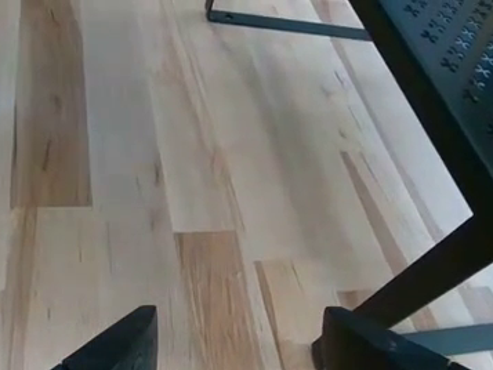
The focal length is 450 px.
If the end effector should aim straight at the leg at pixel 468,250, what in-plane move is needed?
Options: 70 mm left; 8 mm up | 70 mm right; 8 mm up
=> 70 mm right; 8 mm up
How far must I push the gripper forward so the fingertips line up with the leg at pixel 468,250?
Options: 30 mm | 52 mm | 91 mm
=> 30 mm
